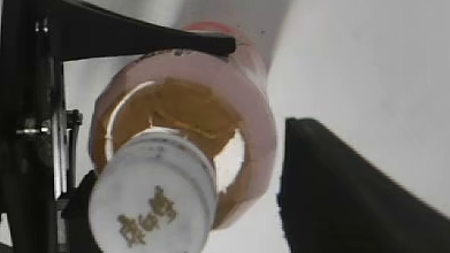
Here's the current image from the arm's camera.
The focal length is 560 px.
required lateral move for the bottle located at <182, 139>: Right.
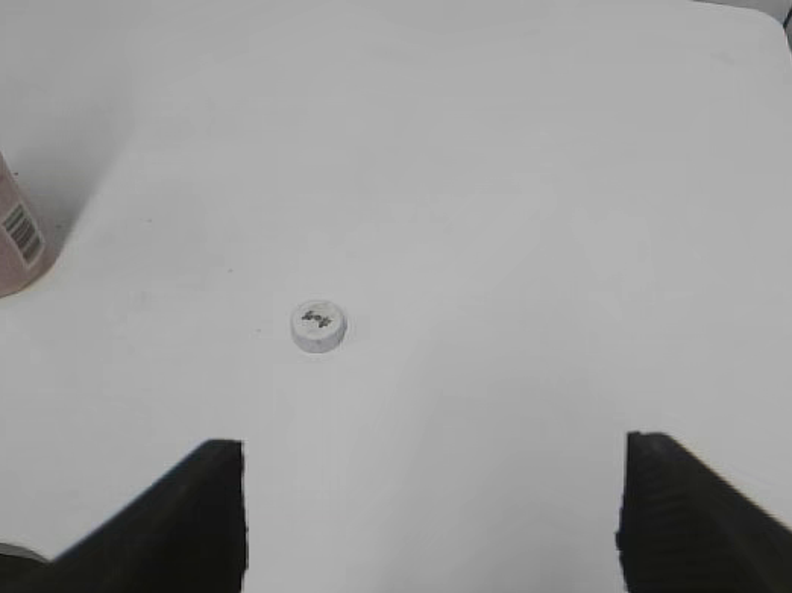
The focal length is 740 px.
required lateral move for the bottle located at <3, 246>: Left.
